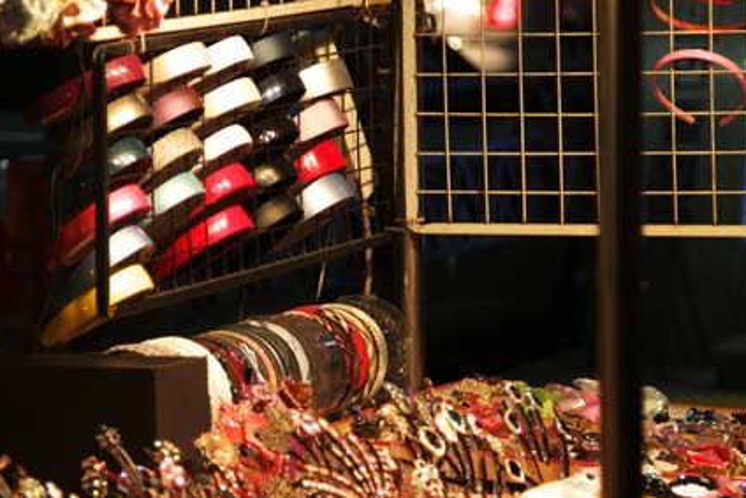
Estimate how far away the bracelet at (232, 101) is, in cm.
480.9
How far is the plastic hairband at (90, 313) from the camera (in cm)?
442.2
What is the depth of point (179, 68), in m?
4.61
